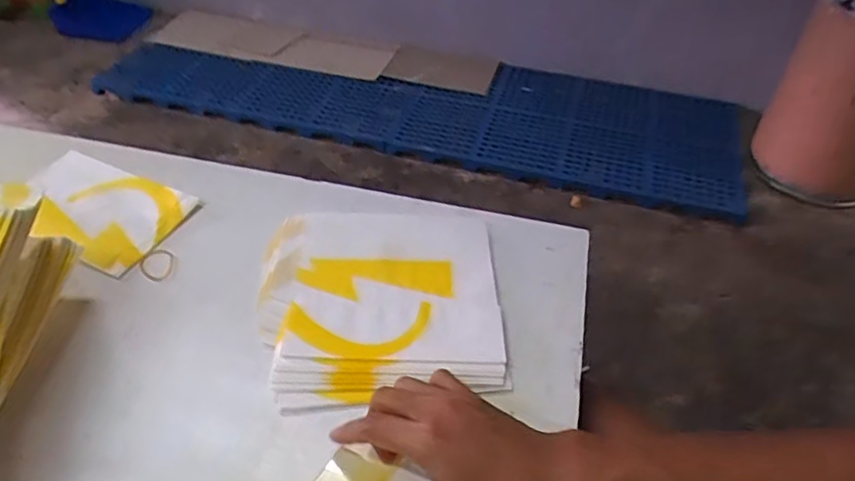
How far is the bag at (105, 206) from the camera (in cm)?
60.4
